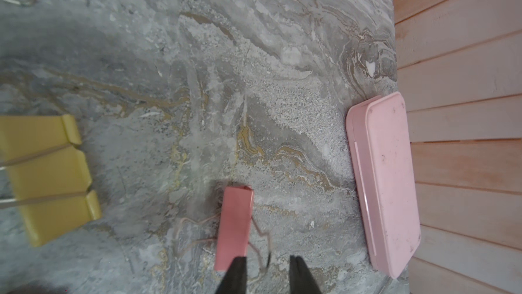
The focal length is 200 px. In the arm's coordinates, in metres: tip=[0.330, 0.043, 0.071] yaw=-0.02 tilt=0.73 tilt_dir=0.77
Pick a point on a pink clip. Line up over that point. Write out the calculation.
Pink clip: pixel (234, 224)
Where the gripper would land: (233, 233)
Offset right in the picture ≈ 0.001 m
Offset up in the picture ≈ 0.006 m
Picture right, in the arm's axes = (cos(yaw), sin(yaw)) = (cos(-0.02), sin(-0.02)) = (1.000, -0.020)
Picture up, in the arm's axes = (-sin(yaw), cos(yaw)) = (0.020, 1.000)
Move = offset right × picture right + offset up × picture up = 0.001 × (1.000, -0.020) + 0.006 × (0.020, 1.000) = (0.001, 0.006) m
Goal = tip + move = (0.330, 0.043) + (0.001, 0.006) = (0.331, 0.049) m
Length of the move = √(0.001² + 0.006²) = 0.006 m
Lined up before moving (within 0.02 m)? 0.006 < 0.02, so yes
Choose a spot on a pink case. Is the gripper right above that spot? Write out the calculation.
Pink case: pixel (384, 182)
Where the gripper would land: (233, 233)
Offset right in the picture ≈ 0.174 m
Offset up in the picture ≈ 0.026 m
Picture right, in the arm's axes = (cos(yaw), sin(yaw)) = (cos(-0.02), sin(-0.02)) = (1.000, -0.020)
Picture up, in the arm's axes = (-sin(yaw), cos(yaw)) = (0.020, 1.000)
Move = offset right × picture right + offset up × picture up = 0.174 × (1.000, -0.020) + 0.026 × (0.020, 1.000) = (0.175, 0.023) m
Goal = tip + move = (0.330, 0.043) + (0.175, 0.023) = (0.505, 0.066) m
Length of the move = √(0.175² + 0.023²) = 0.177 m
Lined up (within 0.02 m)? 0.177 ≥ 0.02, so no
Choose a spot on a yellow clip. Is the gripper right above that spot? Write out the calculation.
Yellow clip: pixel (45, 176)
Where the gripper would land: (233, 233)
Offset right in the picture ≈ -0.091 m
Offset up in the picture ≈ 0.041 m
Picture right, in the arm's axes = (cos(yaw), sin(yaw)) = (cos(-0.02), sin(-0.02)) = (1.000, -0.020)
Picture up, in the arm's axes = (-sin(yaw), cos(yaw)) = (0.020, 1.000)
Move = offset right × picture right + offset up × picture up = -0.091 × (1.000, -0.020) + 0.041 × (0.020, 1.000) = (-0.090, 0.043) m
Goal = tip + move = (0.330, 0.043) + (-0.090, 0.043) = (0.240, 0.086) m
Length of the move = √((-0.090)² + 0.043²) = 0.100 m
Lined up (within 0.02 m)? 0.100 ≥ 0.02, so no
